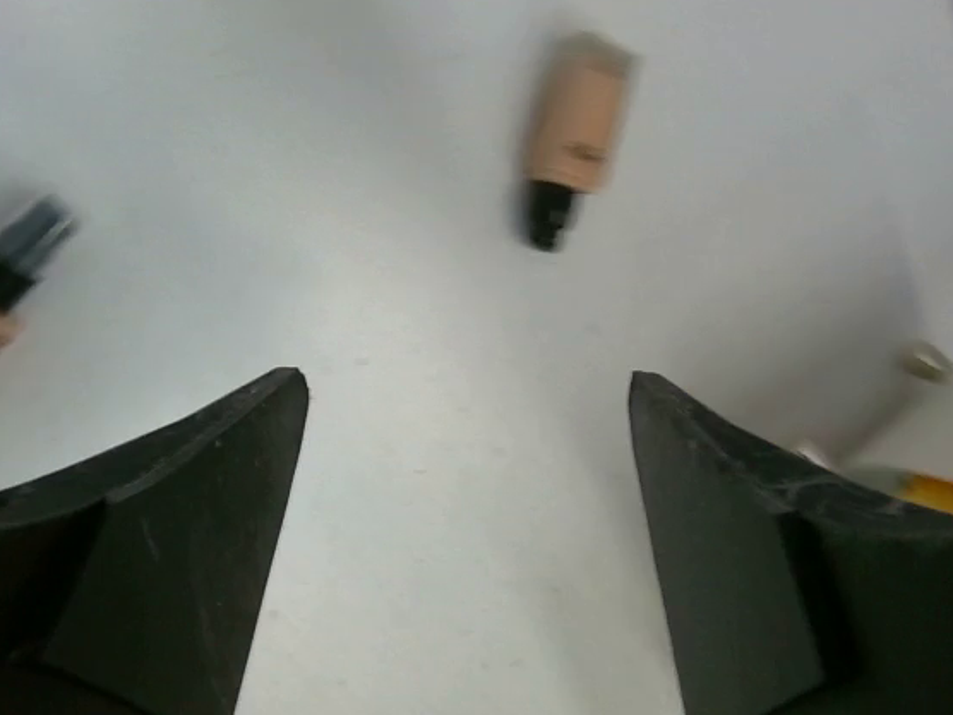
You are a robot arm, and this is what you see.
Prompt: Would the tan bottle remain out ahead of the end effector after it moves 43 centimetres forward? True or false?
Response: false

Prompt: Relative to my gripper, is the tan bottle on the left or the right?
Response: right

